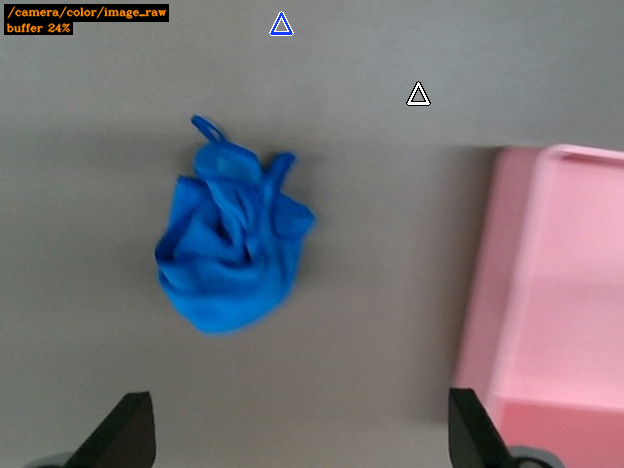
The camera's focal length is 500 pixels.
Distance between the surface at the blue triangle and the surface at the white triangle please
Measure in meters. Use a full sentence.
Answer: In the real scene, the surface at the blue triangle and the surface at the white triangle are separated by 0.114 meters, point to point.
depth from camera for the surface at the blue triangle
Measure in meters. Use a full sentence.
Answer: The distance between the camera and the surface at the blue triangle comes out to 0.363 meters.
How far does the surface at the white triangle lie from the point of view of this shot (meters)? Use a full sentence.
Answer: The camera sees the surface at the white triangle at a depth of 0.372 meters.
